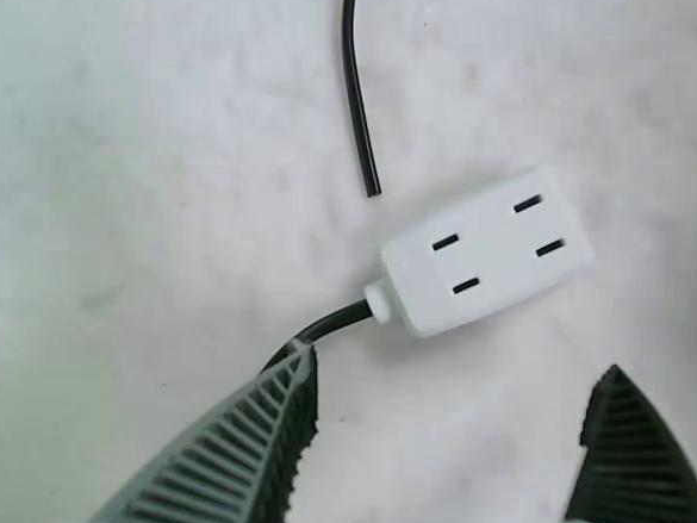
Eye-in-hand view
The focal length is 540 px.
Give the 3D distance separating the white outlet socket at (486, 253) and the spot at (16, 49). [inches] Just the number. 7
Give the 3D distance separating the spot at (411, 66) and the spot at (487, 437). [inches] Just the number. 4
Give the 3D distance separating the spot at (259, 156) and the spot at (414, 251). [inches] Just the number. 2
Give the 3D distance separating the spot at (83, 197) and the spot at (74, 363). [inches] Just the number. 2
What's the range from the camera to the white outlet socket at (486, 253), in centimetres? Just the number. 13
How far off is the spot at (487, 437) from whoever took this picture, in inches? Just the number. 6
